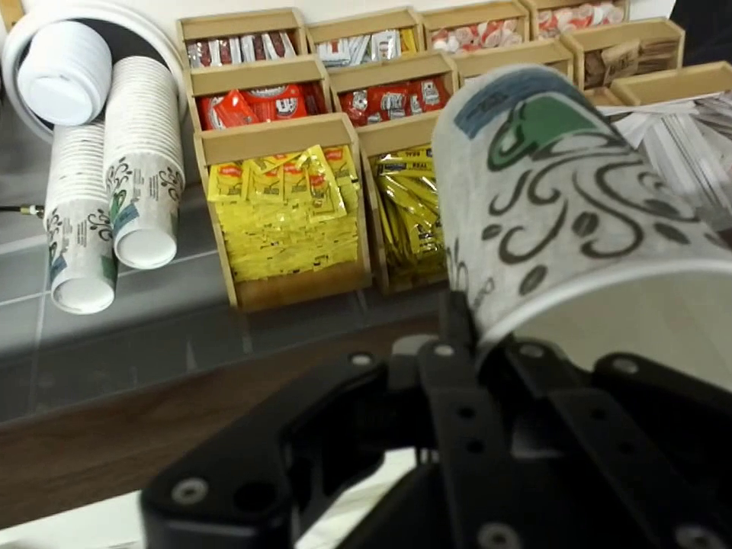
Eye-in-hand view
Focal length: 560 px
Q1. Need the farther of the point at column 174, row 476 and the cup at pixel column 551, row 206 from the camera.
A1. The cup at pixel column 551, row 206 lies farther out.

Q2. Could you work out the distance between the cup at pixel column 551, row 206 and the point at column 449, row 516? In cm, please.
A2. About 9.9 centimetres, straight-line.

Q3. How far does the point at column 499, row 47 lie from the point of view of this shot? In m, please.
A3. It's 0.782 metres away.

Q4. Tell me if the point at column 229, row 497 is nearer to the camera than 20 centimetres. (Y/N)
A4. Y

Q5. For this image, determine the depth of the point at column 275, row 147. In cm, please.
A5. It's about 58.0 centimetres away.

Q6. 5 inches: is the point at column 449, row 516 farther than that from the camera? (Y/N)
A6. N

